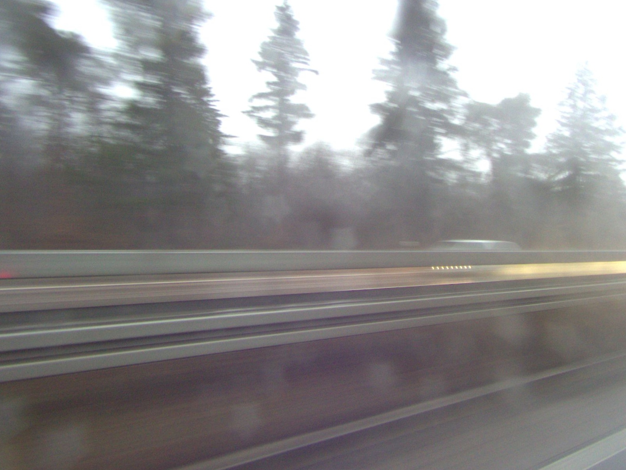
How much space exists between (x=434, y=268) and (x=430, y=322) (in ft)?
2.34

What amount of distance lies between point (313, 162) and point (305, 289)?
2774 centimetres

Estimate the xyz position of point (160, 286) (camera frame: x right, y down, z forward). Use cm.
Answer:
(-127, 41, 331)

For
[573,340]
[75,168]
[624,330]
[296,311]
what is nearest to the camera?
[296,311]

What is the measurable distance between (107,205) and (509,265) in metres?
25.3

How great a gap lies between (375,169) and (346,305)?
33917 mm

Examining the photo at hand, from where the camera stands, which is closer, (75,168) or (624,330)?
(624,330)

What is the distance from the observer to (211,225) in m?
28.8

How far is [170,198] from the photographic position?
91.6 feet

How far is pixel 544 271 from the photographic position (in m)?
6.06

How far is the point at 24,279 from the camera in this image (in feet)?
9.33

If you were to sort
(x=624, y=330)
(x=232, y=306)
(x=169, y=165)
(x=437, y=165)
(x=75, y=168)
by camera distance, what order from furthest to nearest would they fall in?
(x=437, y=165) → (x=169, y=165) → (x=75, y=168) → (x=624, y=330) → (x=232, y=306)

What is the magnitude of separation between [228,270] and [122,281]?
83 centimetres

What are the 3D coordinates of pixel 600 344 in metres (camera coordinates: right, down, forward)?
(3.45, 1.26, 4.46)

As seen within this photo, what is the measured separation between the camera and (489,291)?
16.3ft

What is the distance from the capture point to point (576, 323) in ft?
16.1

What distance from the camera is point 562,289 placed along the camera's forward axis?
18.8 ft

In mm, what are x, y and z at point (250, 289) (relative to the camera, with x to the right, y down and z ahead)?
(-623, 524, 3924)

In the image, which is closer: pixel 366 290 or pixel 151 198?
pixel 366 290

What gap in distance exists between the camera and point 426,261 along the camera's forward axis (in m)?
4.60

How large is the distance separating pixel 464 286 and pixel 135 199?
2398 centimetres

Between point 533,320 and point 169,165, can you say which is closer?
point 533,320

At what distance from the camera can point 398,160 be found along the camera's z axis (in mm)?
36062
